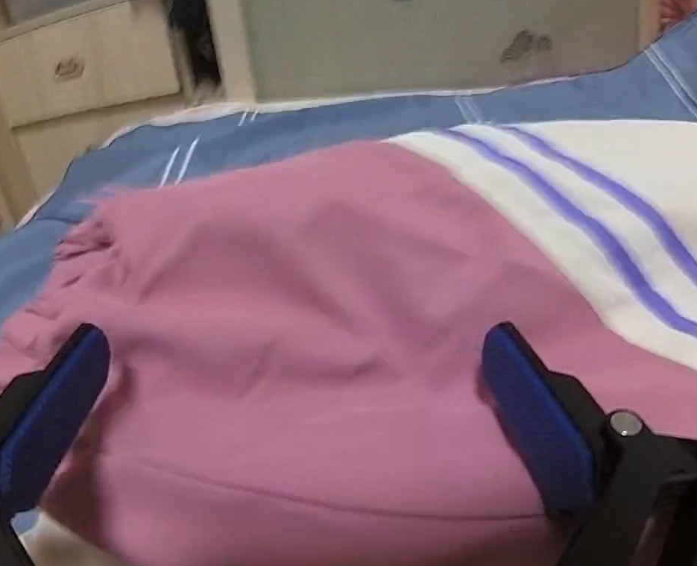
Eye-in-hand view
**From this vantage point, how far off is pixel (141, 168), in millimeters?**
roughly 374 mm

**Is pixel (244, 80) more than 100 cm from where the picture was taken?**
no

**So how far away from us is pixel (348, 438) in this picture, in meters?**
roughly 0.098 m

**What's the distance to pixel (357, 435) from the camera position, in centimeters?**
roughly 9.8 cm

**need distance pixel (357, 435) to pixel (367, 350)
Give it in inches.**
roughly 0.8 in

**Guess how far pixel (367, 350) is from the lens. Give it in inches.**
roughly 4.2 in

